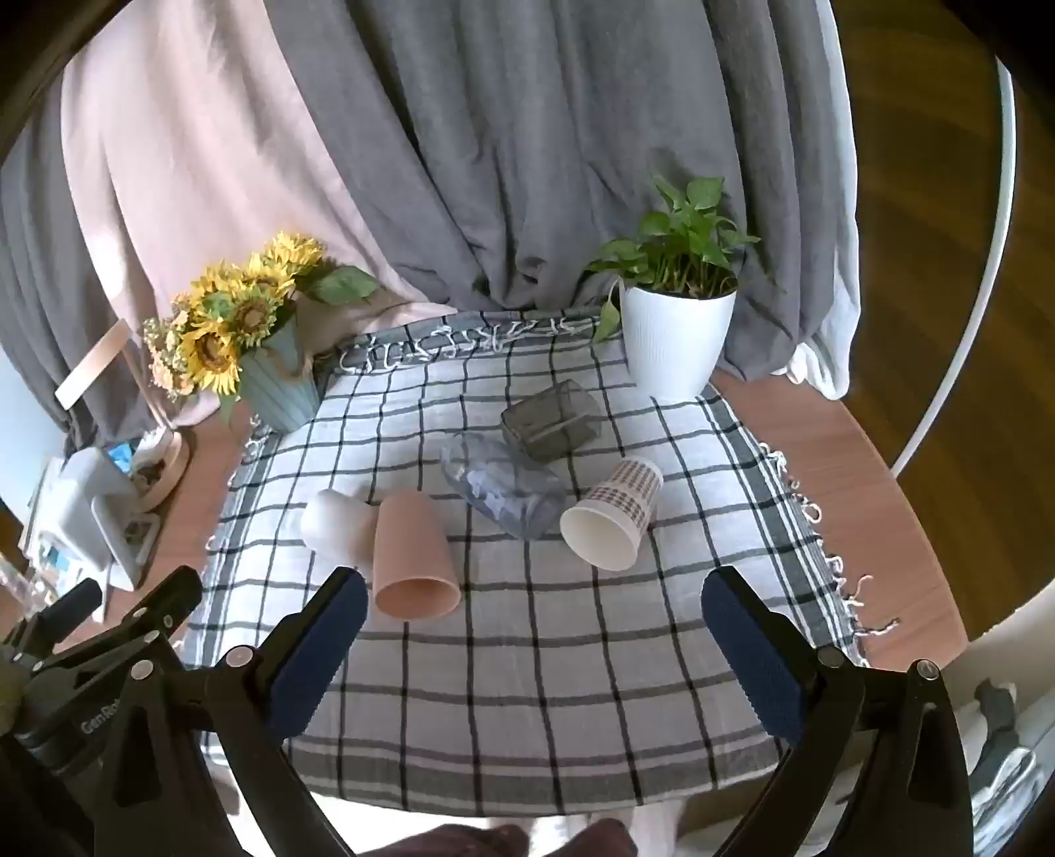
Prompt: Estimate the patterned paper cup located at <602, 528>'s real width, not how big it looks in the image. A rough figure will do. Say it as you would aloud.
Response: Six centimetres.

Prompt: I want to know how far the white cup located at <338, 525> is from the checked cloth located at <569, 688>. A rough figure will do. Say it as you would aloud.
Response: Twenty-five centimetres.

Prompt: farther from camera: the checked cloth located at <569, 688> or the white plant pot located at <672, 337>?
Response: The white plant pot.

